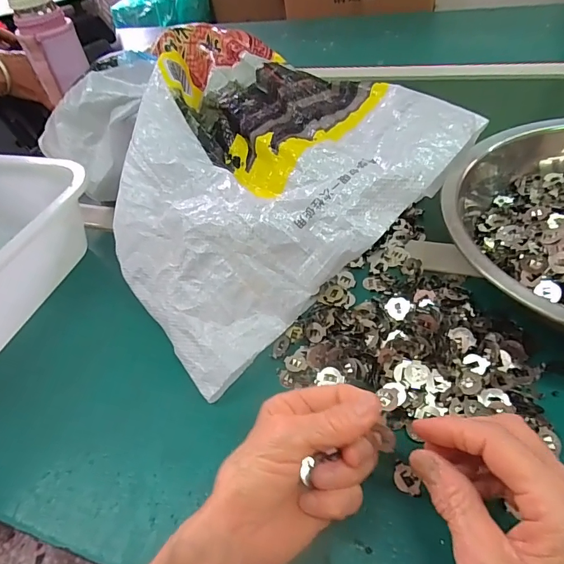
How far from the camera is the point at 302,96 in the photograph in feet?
1.30

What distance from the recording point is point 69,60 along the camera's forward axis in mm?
524

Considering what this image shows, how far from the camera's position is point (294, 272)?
1.053ft

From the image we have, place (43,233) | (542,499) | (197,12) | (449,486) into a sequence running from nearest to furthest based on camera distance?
(542,499), (449,486), (43,233), (197,12)

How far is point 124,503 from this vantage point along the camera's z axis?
0.951 ft

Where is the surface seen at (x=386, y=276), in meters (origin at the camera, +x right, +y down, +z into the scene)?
(0.101, -0.006, 0.395)

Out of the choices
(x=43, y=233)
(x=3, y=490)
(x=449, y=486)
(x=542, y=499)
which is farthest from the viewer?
(x=43, y=233)

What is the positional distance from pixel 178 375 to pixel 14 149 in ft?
1.89

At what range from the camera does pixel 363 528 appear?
0.26m

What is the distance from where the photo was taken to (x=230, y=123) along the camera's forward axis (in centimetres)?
39.1

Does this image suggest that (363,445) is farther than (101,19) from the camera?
No

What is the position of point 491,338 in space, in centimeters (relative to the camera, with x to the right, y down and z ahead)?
(16.5, 4.4, 32.4)

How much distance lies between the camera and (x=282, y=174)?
0.34m

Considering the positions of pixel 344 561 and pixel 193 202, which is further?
pixel 193 202

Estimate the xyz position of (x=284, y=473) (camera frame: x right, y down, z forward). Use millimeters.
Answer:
(1, 100, 216)

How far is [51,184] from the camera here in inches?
18.55

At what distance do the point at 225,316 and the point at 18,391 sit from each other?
0.670 ft

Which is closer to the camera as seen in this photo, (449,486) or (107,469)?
(449,486)

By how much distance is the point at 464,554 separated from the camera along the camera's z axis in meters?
0.19

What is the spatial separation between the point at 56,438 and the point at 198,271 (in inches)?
6.95

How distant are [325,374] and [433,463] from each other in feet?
0.38

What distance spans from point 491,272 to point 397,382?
0.339ft

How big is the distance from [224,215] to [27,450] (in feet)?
0.80
